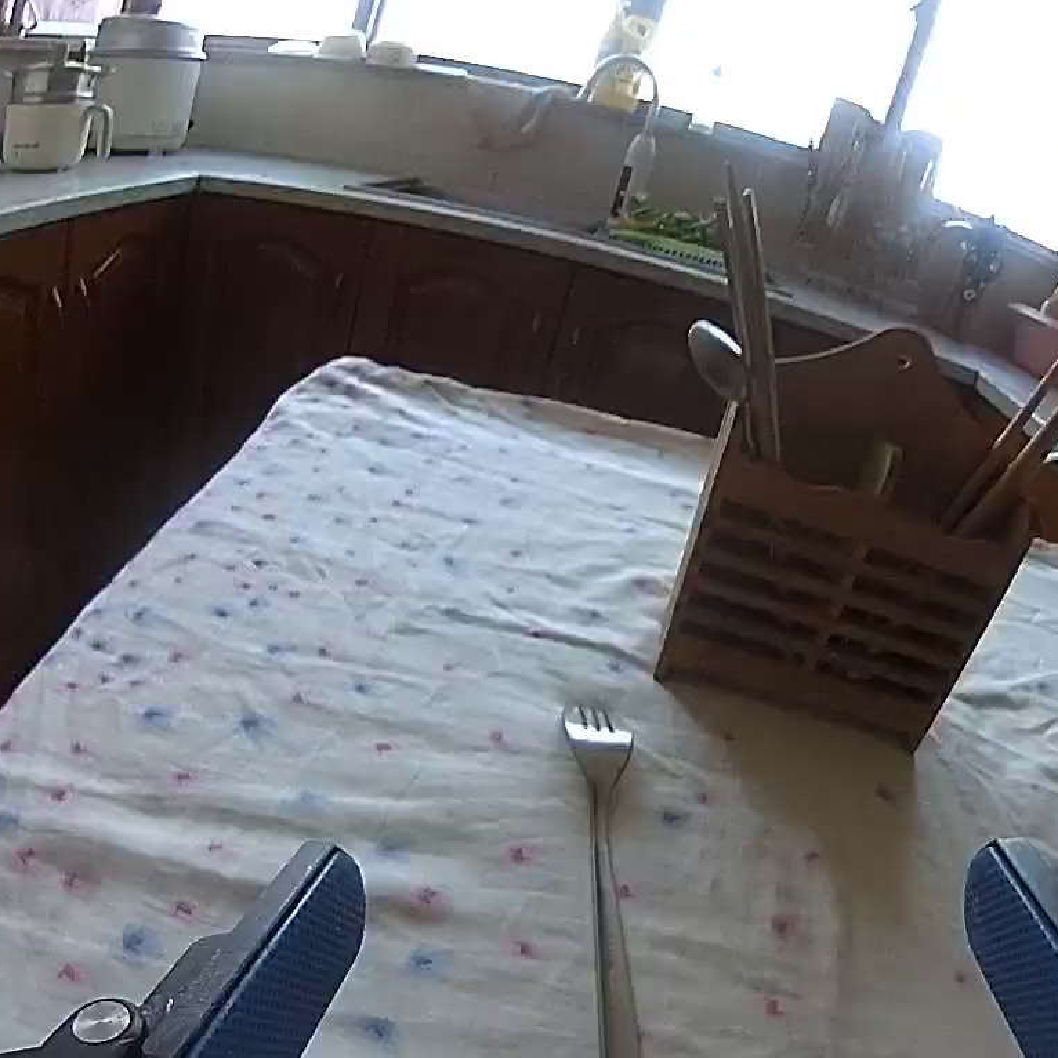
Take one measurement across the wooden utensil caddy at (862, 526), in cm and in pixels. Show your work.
Actual span ≈ 19.0 cm
Edges: (810, 712), (917, 334)
Span in the image = √((917 − 810)² + (712 − 334)²) = 393 px
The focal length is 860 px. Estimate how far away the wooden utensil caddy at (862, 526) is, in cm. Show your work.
Distance = focal length × actual span / span in the image = 860 × 19.0 / 393 = 41.6 cm
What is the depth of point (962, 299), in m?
1.649
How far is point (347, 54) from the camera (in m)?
1.556
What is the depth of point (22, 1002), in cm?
17.2
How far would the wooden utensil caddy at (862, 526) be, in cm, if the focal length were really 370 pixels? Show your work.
Distance = focal length × actual span / span in the image = 370 × 19.0 / 393 = 17.9 cm
